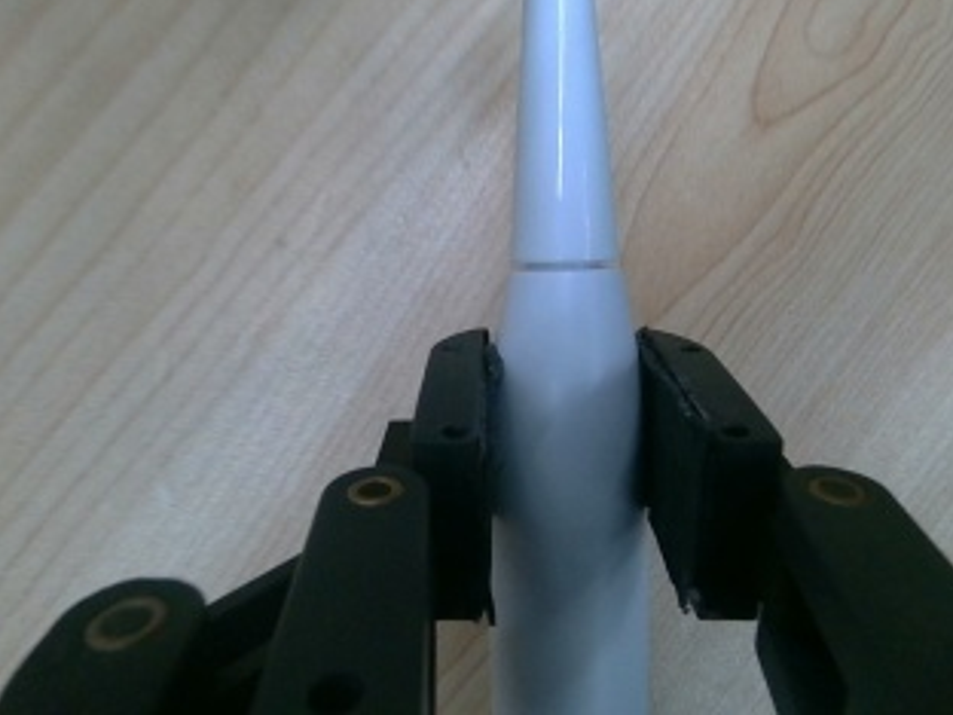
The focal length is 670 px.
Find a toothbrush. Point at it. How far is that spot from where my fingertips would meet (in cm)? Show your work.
Where the fingertips would meet: pixel (551, 392), depth ≈ 11.4 cm
Toothbrush: pixel (569, 582), depth ≈ 9.1 cm
Ahead = object depth - fingertip depth = 9.1 - 11.4 = -2.3 cm
Right of the fingertips ≈ 0.1 cm
Down from the fingertips ≈ 2.5 cm
Straight-line distance = √(ahead² + right² + down²) = √((-2.3)² + 0.1² + 2.5²) = 3.4 cm
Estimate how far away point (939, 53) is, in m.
0.14
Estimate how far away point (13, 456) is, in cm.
12.8
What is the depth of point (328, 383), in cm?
13.1
